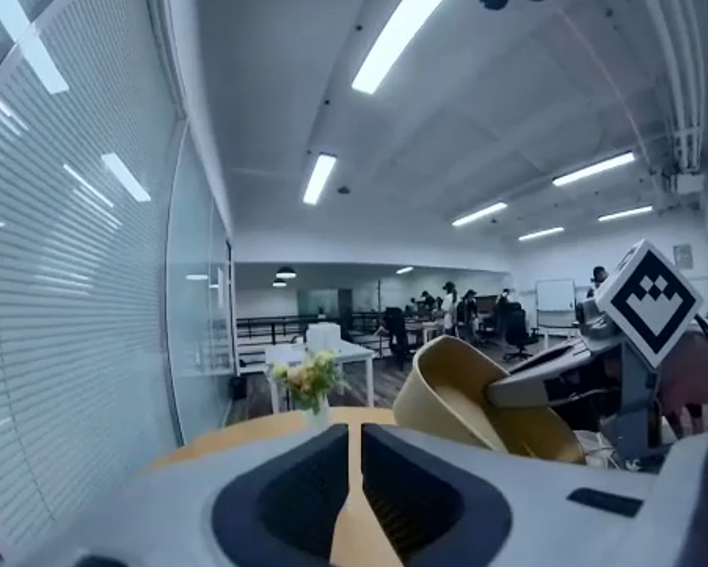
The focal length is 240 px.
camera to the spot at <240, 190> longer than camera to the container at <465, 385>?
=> Yes.
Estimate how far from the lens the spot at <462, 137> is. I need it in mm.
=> About 3215 millimetres.
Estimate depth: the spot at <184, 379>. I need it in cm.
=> About 119 centimetres.
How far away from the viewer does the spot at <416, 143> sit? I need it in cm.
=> About 346 centimetres.
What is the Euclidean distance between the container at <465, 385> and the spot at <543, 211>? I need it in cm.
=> About 706 centimetres.
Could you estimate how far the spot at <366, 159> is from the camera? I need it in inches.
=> About 151 inches.
